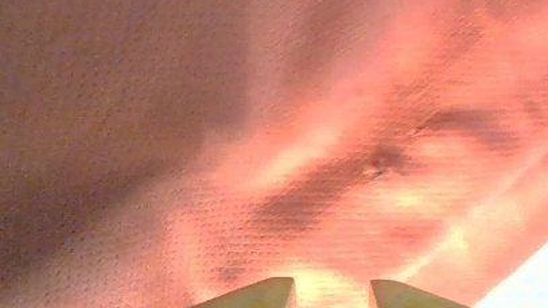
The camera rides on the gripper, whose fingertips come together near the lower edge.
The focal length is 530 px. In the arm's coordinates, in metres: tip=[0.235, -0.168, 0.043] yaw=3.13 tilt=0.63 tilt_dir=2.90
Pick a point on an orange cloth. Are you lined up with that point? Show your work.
Orange cloth: at (295, 32)
Where the gripper would land, going straight down: (247, 204)
Offset right in the picture: about 0.016 m
Offset up in the picture: about 0.035 m
Picture right, in the arm's axes = (cos(yaw), sin(yaw)) = (cos(3.13), sin(3.13)) = (-1.000, 0.012)
Picture up, in the arm's axes = (-sin(yaw), cos(yaw)) = (-0.012, -1.000)
Move = offset right * picture right + offset up * picture up = 0.016 * (-1.000, 0.012) + 0.035 * (-0.012, -1.000) = (-0.016, -0.035) m
Target = tip + move = (0.235, -0.168) + (-0.016, -0.035) = (0.219, -0.203) m
Length of the move = sqrt((-0.016)^2 + (-0.035)^2) = 0.038 m
Lined up (within 0.02 m)? 0.038 >= 0.02, so no
